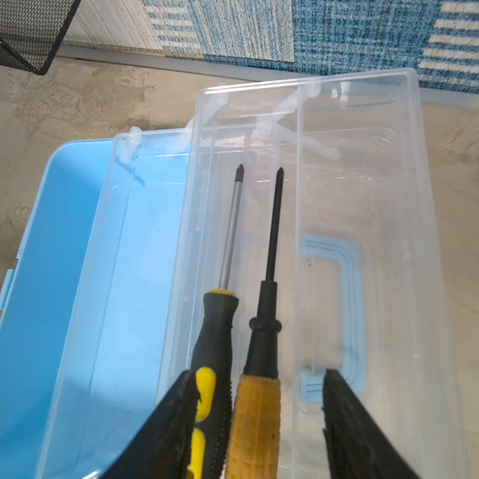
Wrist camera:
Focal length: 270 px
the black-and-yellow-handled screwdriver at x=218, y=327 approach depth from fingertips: 3.7 centimeters.
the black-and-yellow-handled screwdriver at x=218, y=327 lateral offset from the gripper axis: Left by 1.9 centimeters.
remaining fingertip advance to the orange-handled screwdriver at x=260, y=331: 3.5 centimeters.
